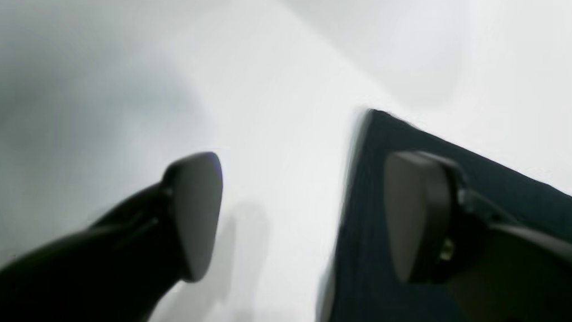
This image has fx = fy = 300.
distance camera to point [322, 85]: 238 mm
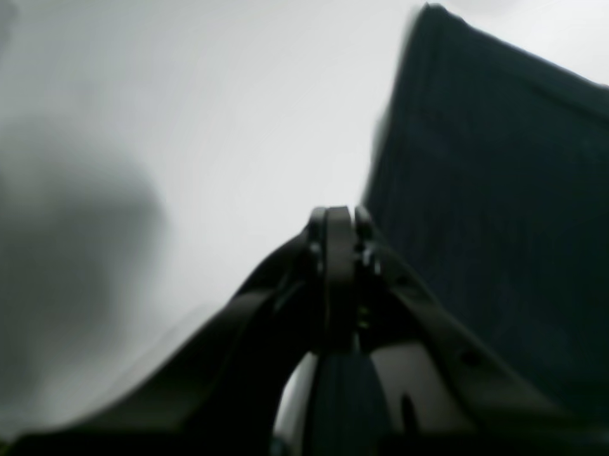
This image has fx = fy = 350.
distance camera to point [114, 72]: 259 mm
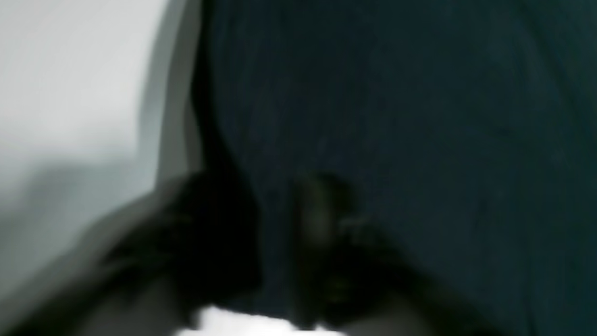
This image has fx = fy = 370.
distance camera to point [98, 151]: 99 mm
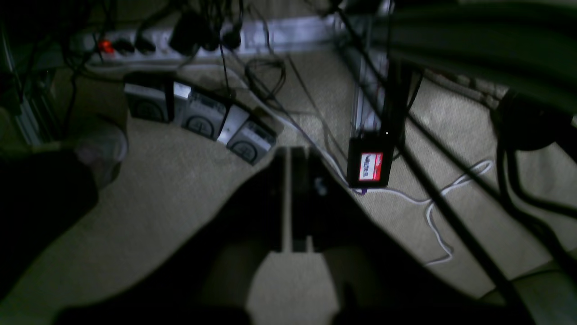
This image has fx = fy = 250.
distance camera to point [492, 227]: 814 mm
